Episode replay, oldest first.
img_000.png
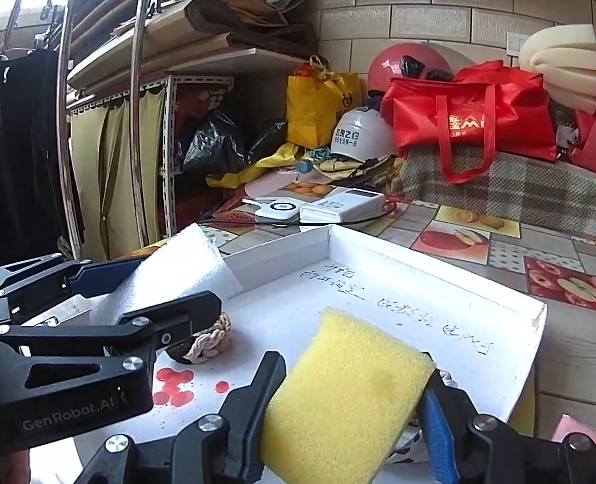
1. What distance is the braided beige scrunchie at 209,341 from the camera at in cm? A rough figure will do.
22 cm
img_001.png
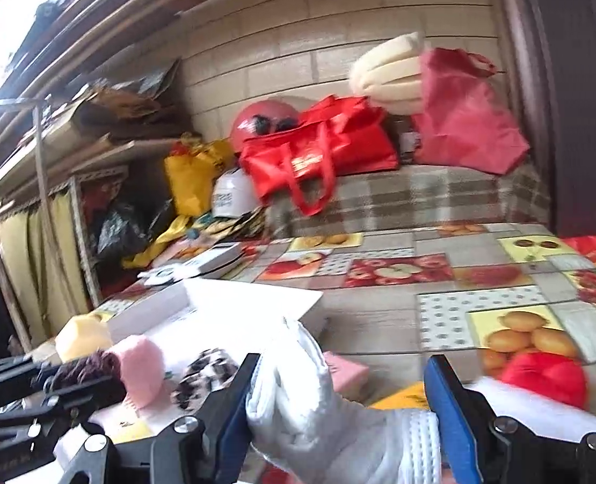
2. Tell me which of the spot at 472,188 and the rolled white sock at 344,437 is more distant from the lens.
the spot at 472,188
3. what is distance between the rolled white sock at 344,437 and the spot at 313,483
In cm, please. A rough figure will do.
2 cm
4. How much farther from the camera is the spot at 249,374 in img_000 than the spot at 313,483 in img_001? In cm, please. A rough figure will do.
13 cm
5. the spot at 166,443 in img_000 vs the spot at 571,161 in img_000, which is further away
the spot at 571,161 in img_000
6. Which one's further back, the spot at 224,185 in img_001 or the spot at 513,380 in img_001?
the spot at 224,185 in img_001
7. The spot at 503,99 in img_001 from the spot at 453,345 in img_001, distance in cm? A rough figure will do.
92 cm
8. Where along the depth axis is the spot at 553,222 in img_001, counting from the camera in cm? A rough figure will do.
65 cm
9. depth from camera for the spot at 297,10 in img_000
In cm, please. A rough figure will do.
105 cm
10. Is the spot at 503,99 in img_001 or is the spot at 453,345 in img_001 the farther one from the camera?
the spot at 503,99 in img_001
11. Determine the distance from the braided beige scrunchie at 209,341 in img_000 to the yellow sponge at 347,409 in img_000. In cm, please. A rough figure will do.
16 cm
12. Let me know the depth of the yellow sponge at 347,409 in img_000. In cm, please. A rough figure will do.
8 cm
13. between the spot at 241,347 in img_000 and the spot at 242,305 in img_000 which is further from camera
the spot at 242,305 in img_000
